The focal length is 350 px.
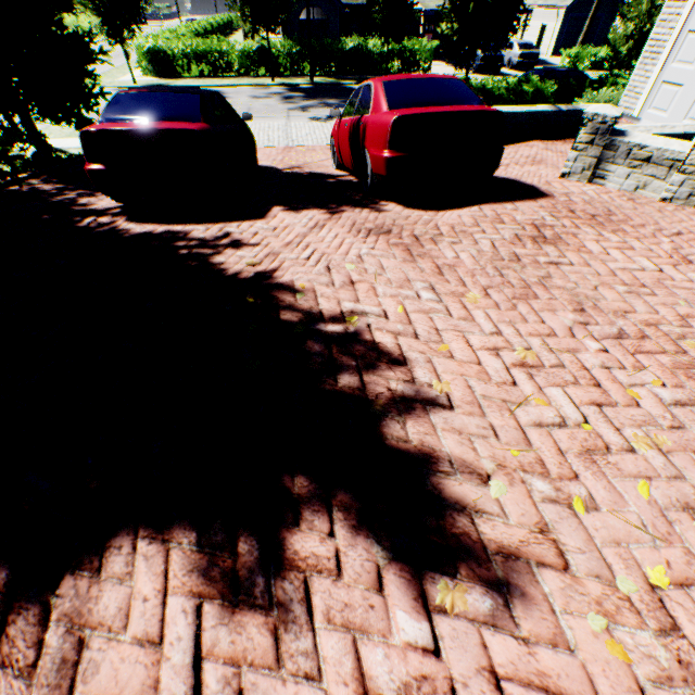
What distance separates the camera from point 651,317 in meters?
3.06

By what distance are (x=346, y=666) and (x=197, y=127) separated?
5.95 m

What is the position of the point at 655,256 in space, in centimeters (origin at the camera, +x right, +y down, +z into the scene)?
(337, -99, 380)

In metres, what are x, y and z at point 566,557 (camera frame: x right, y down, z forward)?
(1.10, 1.05, 1.74)

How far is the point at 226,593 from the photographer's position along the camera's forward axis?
1.63 meters

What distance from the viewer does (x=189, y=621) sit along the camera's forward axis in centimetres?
156

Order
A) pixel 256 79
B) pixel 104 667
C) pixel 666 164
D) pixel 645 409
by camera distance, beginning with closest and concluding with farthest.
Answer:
pixel 104 667
pixel 645 409
pixel 666 164
pixel 256 79

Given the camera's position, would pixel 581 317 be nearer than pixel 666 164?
Yes

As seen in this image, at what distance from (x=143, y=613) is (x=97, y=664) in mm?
213

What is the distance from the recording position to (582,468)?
2074mm

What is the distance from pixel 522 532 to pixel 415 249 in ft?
9.74

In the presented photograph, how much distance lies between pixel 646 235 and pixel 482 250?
2091 millimetres

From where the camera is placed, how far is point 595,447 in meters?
2.17

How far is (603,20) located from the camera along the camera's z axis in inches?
1252

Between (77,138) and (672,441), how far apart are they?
696 inches

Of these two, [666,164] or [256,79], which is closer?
[666,164]

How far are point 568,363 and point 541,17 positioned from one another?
4782 centimetres

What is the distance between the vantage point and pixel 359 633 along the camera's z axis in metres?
1.53

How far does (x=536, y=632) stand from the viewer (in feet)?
5.03

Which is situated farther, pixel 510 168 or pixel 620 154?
pixel 510 168

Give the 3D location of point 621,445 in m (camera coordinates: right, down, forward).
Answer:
(1.72, 0.62, 2.18)

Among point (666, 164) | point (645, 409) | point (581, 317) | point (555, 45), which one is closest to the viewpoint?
point (645, 409)

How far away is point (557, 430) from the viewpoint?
88.9 inches
